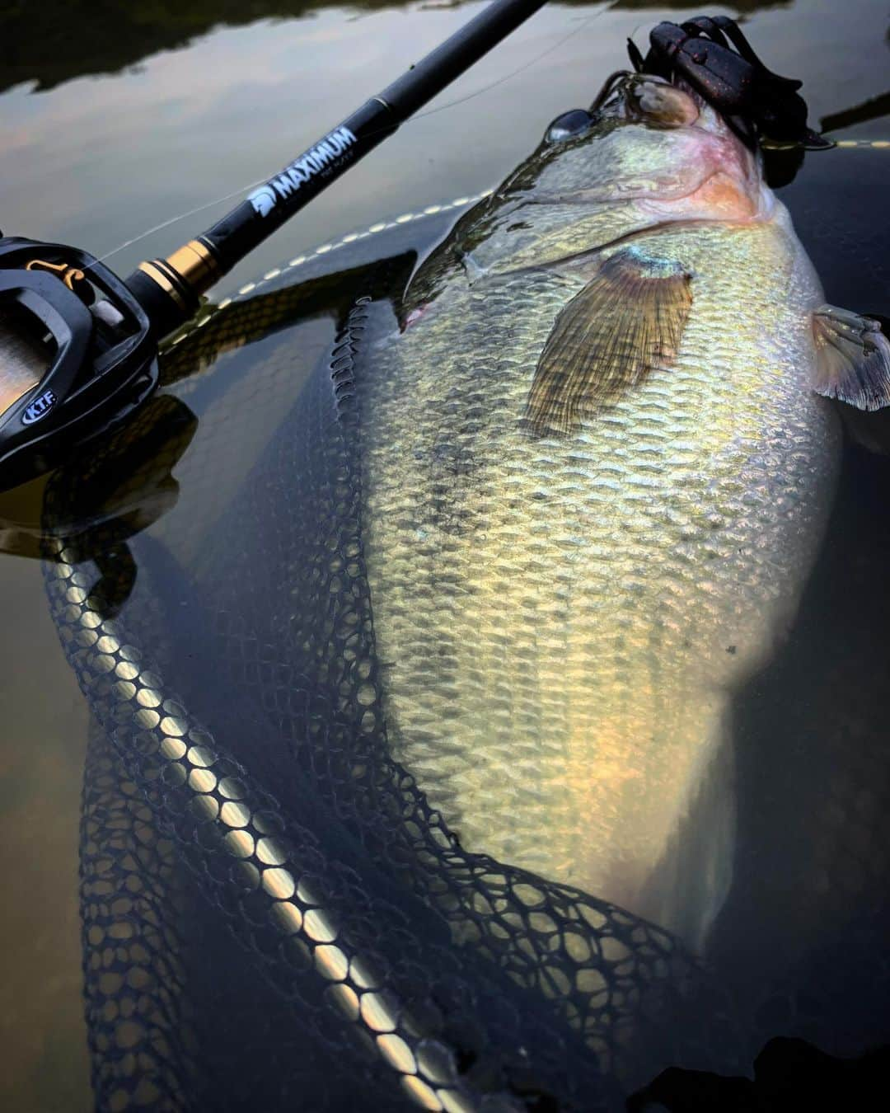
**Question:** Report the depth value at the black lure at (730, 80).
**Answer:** Approx. 37.0 cm

